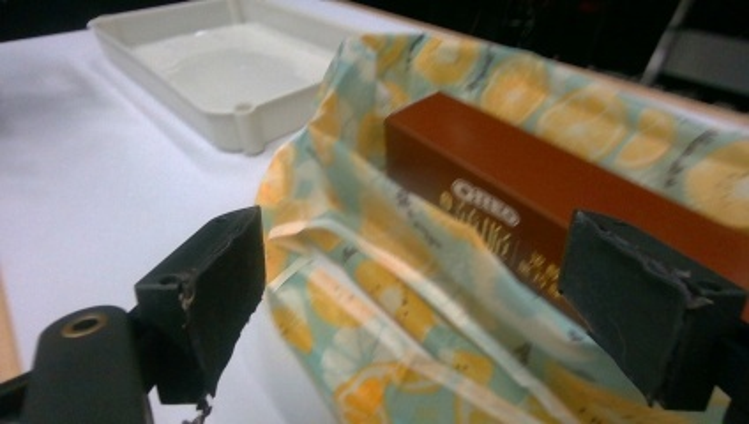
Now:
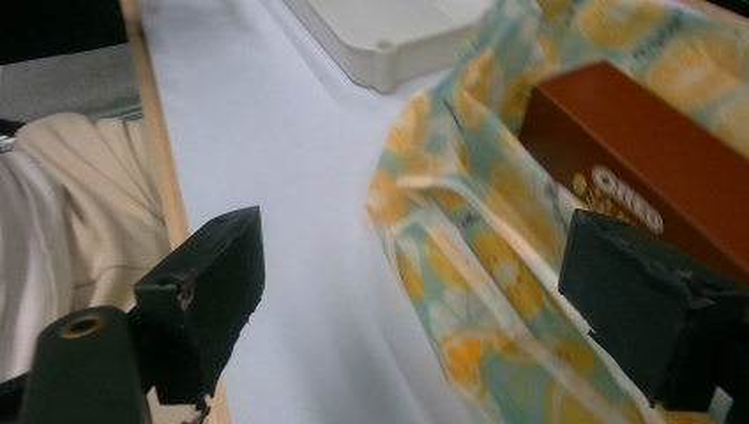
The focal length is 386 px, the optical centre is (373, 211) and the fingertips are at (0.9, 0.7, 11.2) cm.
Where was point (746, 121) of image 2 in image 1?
[560, 123]
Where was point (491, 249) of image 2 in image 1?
[374, 279]
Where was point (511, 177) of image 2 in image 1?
[379, 205]
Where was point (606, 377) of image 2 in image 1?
[506, 379]
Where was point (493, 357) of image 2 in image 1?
[395, 392]
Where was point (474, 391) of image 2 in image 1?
out of view
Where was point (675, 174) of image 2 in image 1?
[518, 172]
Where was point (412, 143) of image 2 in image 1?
[283, 195]
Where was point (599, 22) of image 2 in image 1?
[432, 64]
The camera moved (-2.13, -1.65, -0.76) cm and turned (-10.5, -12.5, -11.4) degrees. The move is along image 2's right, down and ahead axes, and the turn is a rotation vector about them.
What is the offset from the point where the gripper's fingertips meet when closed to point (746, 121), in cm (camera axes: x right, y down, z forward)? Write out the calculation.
In image 1: (560, 123)
Lens distortion: small
With the camera's turn undone = (560, 123) rotated by (10.5, 12.5, 11.4) degrees = (720, 82)
Shift in y = 82 − 121 = -39 px
Pixels from centre = 82 − 211 = -129 px
Depth = (focal length × move down − pixels from centre × move ahead) ÷ shift = (386 × (-1.65) − (-129) × (-0.76)) ÷ (-39) = (-636.9 − 98.04) ÷ (-39) = -734.94 ÷ (-39) = 18.8 cm
Right of the camera ≈ 18.3 cm
Down from the camera ≈ -4.5 cm
From the fingertips = (right, down, depth) − fingertips = (18.3, -4.5, 18.8) − (0.9, 0.7, 11.2) = (17.4, -5.2, 7.6) cm
Between the fingers? no
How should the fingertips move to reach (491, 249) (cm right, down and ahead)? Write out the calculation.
In image 1: (374, 279)
Lens distortion: small
With the camera's turn undone = (374, 279) rotated by (10.5, 12.5, 11.4) degrees = (452, 216)
Shift in x = 452 − 491 = -39 px
Pixels from centre = 452 − 373 = 79 px
Depth = (focal length × move right − pixels from centre × move ahead) ÷ shift = (386 × (-2.13) − 79 × (-0.76)) ÷ (-39) = (-822.18 − (-60.04)) ÷ (-39) = -762.14 ÷ (-39) = 19.5 cm
Right of the camera = (x − centre x) × depth ÷ focal length = (491 − 373) × 19.5 ÷ 386 = 6.0 cm
Down from the camera = (y − centre y) × depth ÷ focal length = (249 − 211) × 19.5 ÷ 386 = 1.9 cm
From the fingertips = (right, down, depth) − fingertips = (6.0, 1.9, 19.5) − (0.9, 0.7, 11.2) = (5.1, 1.2, 8.3) cm
Between the fingers? no
